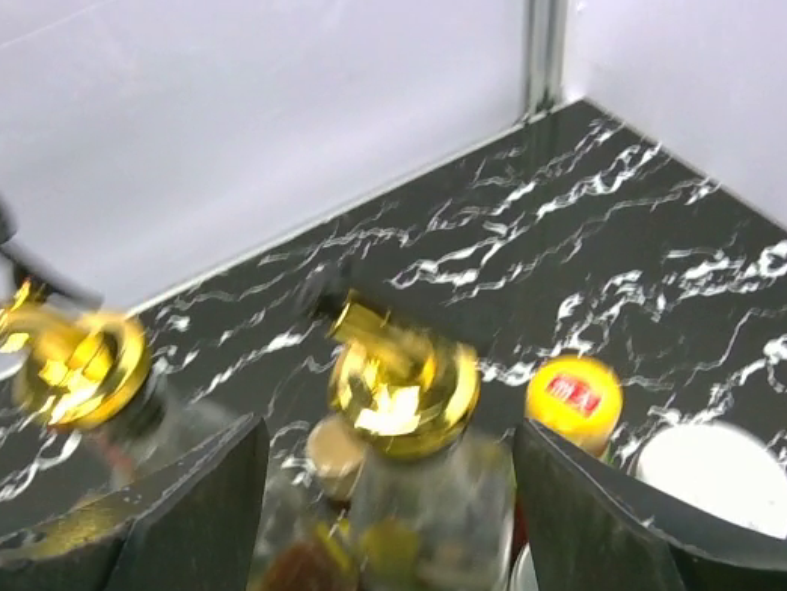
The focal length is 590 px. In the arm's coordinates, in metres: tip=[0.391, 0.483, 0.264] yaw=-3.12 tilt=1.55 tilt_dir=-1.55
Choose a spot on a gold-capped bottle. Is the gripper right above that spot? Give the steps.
Gold-capped bottle: at (433, 501)
Spot straight below the gripper: (383, 433)
Offset right in the picture ≈ 0.010 m
Offset up in the picture ≈ -0.005 m
Picture right, in the arm's axes = (cos(yaw), sin(yaw)) = (cos(-3.12), sin(-3.12)) = (-1.000, -0.022)
Picture up, in the arm's axes = (-sin(yaw), cos(yaw)) = (0.022, -1.000)
Move = offset right * picture right + offset up * picture up = 0.010 * (-1.000, -0.022) + (-0.005) * (0.022, -1.000) = (-0.010, 0.005) m
Goal = tip + move = (0.391, 0.483) + (-0.010, 0.005) = (0.381, 0.488) m
Length of the move = sqrt((-0.010)^2 + 0.005^2) = 0.011 m
Lined up (within 0.02 m)? 0.011 < 0.02, so yes
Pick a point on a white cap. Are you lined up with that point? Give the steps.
White cap: at (710, 466)
Spot straight below the gripper: (383, 433)
Offset right in the picture ≈ 0.115 m
Offset up in the picture ≈ 0.030 m, ignoring height (the point only appears below the landing spot because of the viewpoint)
Picture right, in the arm's axes = (cos(yaw), sin(yaw)) = (cos(-3.12), sin(-3.12)) = (-1.000, -0.022)
Picture up, in the arm's axes = (-sin(yaw), cos(yaw)) = (0.022, -1.000)
Move = offset right * picture right + offset up * picture up = 0.115 * (-1.000, -0.022) + 0.030 * (0.022, -1.000) = (-0.114, -0.033) m
Goal = tip + move = (0.391, 0.483) + (-0.114, -0.033) = (0.277, 0.450) m
Length of the move = sqrt((-0.114)^2 + (-0.033)^2) = 0.119 m
Lined up (within 0.02 m)? 0.119 >= 0.02, so no
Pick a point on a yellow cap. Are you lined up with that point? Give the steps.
Yellow cap: at (573, 395)
Spot straight below the gripper: (383, 433)
Offset right in the picture ≈ 0.061 m
Offset up in the picture ≈ 0.041 m
Picture right, in the arm's axes = (cos(yaw), sin(yaw)) = (cos(-3.12), sin(-3.12)) = (-1.000, -0.022)
Picture up, in the arm's axes = (-sin(yaw), cos(yaw)) = (0.022, -1.000)
Move = offset right * picture right + offset up * picture up = 0.061 * (-1.000, -0.022) + 0.041 * (0.022, -1.000) = (-0.060, -0.042) m
Goal = tip + move = (0.391, 0.483) + (-0.060, -0.042) = (0.331, 0.441) m
Length of the move = sqrt((-0.060)^2 + (-0.042)^2) = 0.073 m
Lined up (within 0.02 m)? 0.073 >= 0.02, so no
